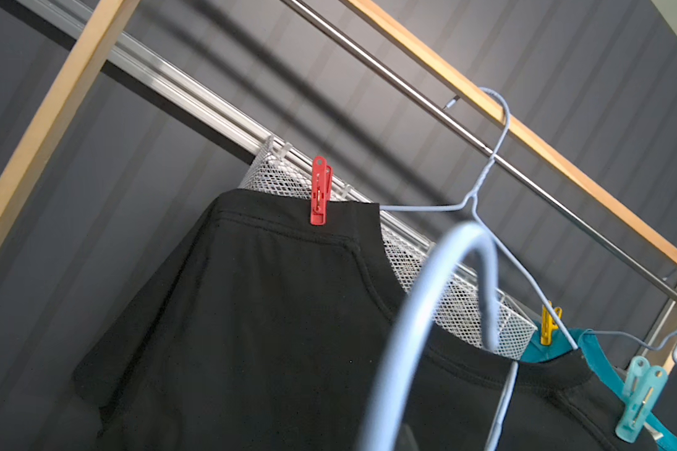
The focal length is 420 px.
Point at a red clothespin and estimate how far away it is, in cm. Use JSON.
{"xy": [320, 174], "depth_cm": 35.5}
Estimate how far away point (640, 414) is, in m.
0.29
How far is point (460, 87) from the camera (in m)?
0.35
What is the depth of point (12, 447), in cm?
46.6
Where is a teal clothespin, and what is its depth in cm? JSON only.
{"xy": [646, 377], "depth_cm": 28.9}
